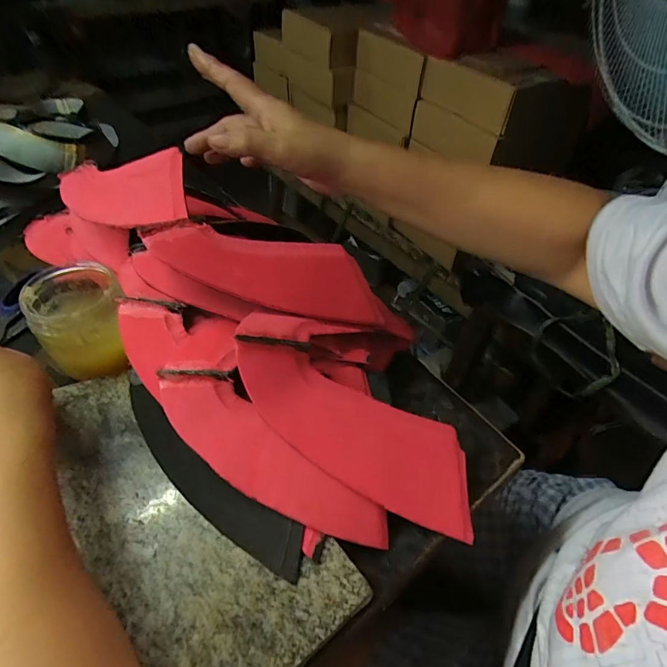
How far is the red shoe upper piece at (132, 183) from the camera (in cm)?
36.0
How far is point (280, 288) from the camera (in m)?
0.316
